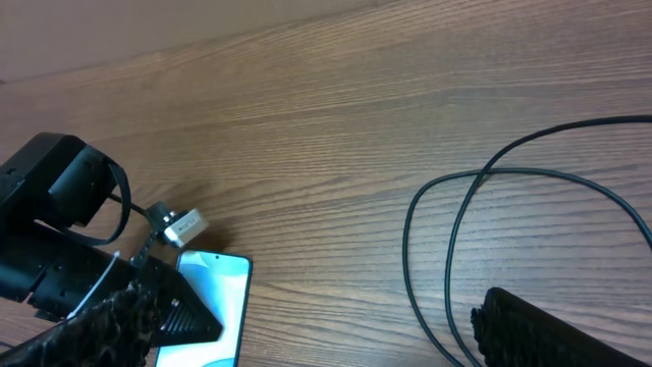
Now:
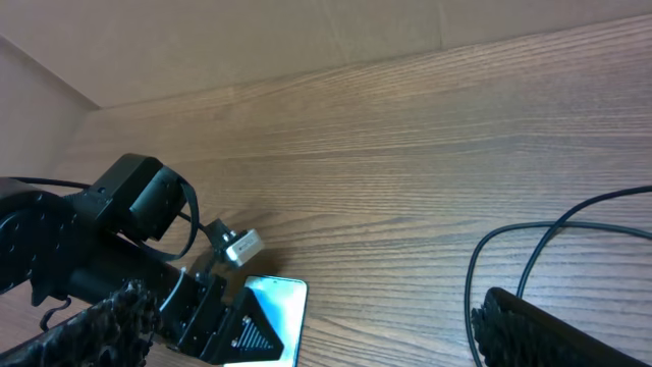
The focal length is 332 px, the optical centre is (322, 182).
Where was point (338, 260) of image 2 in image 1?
[280, 225]
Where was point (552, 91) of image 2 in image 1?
[480, 44]
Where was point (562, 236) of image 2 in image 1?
[490, 182]
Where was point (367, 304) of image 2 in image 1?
[310, 265]
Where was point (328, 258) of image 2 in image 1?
[270, 224]
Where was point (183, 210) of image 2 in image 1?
[114, 192]
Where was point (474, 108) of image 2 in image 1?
[408, 64]
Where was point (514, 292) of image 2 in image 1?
[448, 239]
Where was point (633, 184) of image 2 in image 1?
[549, 129]
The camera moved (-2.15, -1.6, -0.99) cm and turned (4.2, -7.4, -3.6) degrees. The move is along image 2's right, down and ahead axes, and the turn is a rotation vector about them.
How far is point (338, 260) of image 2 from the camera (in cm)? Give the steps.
Match in image 1: (280, 225)
Lens distortion: small
Without the rotation = (280, 225) rotated by (-4.2, 7.4, 3.6) degrees = (319, 248)
Disparity in x = 319 - 338 = -19 px
Pixels from centre = 319 - 322 = -3 px
Depth = (focal length * move right - pixels from centre * move ahead) / disparity = (332 * (-2.15) - (-3) * (-0.99)) / (-19) = (-713.8 - 2.97) / (-19) = -716.77 / (-19) = 37.7 cm
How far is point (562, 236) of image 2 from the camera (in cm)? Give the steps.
Match in image 1: (490, 182)
Lens distortion: small
Without the rotation = (490, 182) rotated by (-4.2, 7.4, 3.6) degrees = (548, 220)
Disparity in y = 220 - 236 = -16 px
Pixels from centre = 220 - 182 = 38 px
Depth = (focal length * move down - pixels from centre * move ahead) / disparity = (332 * (-1.6) - 38 * (-0.99)) / (-16) = (-531.2 - (-37.62)) / (-16) = -493.58 / (-16) = 30.8 cm
